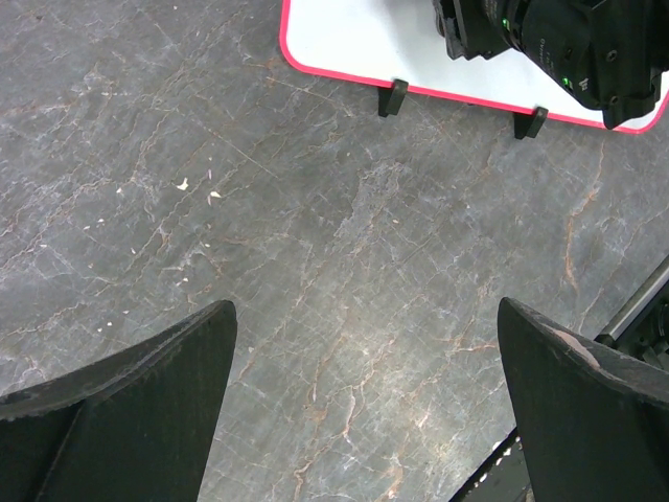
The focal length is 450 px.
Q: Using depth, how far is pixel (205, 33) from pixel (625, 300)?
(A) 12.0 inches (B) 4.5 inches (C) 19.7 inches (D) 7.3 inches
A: (C)
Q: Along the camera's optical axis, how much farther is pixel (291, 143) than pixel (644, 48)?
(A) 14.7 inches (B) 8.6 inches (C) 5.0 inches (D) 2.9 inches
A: (B)
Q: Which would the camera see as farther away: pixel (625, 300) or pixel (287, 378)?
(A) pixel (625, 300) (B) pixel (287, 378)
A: (A)
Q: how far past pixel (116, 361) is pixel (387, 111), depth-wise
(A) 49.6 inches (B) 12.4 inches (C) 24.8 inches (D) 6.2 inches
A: (B)
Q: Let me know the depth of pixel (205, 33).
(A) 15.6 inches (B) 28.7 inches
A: (A)
